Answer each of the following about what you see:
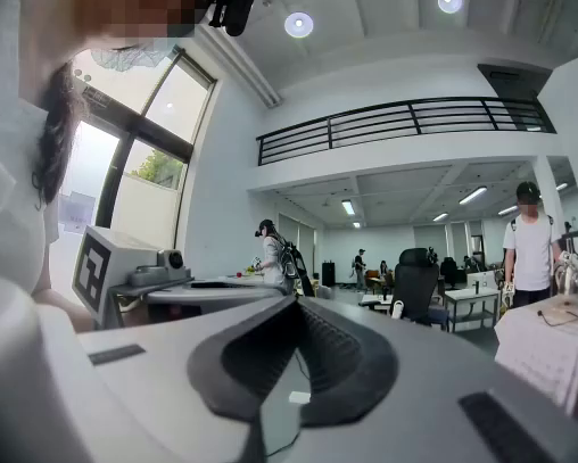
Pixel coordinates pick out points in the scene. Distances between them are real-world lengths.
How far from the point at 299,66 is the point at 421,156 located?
3.33 m

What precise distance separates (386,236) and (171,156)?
577.9 centimetres

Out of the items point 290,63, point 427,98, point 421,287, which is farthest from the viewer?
point 290,63

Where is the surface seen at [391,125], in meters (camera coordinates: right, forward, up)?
(1.714, 2.249, 1.761)

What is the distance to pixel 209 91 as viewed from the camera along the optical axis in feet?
8.32

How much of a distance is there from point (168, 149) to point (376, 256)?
5797 millimetres

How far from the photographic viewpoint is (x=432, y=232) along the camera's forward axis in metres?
4.50

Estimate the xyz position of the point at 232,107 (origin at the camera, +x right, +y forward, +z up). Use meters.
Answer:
(-1.130, 2.745, 2.345)

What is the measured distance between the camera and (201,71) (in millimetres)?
2279

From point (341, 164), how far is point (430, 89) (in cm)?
243.9

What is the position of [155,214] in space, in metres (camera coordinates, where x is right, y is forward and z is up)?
(-1.843, 2.056, 0.197)

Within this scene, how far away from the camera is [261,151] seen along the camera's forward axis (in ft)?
11.16

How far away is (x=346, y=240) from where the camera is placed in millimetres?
5551

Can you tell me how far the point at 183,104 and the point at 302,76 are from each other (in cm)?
267.5

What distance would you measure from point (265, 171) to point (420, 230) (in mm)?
5138

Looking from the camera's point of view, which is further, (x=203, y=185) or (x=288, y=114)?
(x=288, y=114)

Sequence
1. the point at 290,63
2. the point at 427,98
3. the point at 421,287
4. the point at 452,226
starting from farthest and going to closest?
the point at 452,226
the point at 290,63
the point at 427,98
the point at 421,287

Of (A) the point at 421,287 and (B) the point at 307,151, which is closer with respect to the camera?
(A) the point at 421,287

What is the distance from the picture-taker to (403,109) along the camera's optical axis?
214.8 cm

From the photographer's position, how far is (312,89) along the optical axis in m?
3.03

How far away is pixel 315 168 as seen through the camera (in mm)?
2617

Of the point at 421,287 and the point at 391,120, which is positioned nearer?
the point at 421,287

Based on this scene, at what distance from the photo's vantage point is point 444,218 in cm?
432.3
